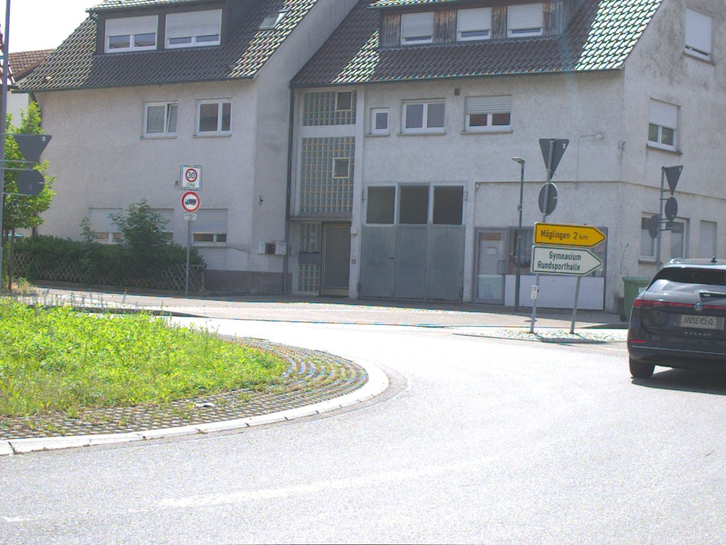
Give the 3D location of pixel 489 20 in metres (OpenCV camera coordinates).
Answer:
(3.54, -7.03, 43.68)

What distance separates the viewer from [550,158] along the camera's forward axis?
136ft

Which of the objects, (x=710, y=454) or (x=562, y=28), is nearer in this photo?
(x=710, y=454)

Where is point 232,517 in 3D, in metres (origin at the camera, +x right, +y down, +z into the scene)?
(-0.69, 1.29, 8.22)

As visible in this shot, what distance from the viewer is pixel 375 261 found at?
4462 cm

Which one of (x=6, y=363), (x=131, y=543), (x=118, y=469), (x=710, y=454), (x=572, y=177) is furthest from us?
(x=572, y=177)

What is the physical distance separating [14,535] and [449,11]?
3802cm

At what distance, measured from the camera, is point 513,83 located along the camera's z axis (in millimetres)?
41992

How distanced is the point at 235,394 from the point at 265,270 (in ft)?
104

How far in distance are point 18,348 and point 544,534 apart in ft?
22.8

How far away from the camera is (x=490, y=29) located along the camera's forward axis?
43.6m

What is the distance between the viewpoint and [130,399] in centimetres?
1200

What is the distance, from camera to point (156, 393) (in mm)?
12278

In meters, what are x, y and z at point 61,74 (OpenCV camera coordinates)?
(-9.65, -6.29, 49.61)

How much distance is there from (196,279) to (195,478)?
34.5 m

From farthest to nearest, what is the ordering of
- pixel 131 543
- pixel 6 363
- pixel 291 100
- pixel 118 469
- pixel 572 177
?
1. pixel 291 100
2. pixel 572 177
3. pixel 6 363
4. pixel 118 469
5. pixel 131 543

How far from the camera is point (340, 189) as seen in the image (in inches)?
1788

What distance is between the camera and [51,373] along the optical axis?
500 inches

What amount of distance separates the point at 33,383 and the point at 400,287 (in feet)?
106

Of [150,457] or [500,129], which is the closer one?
[150,457]

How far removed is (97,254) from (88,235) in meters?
2.83

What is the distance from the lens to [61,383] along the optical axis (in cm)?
1189
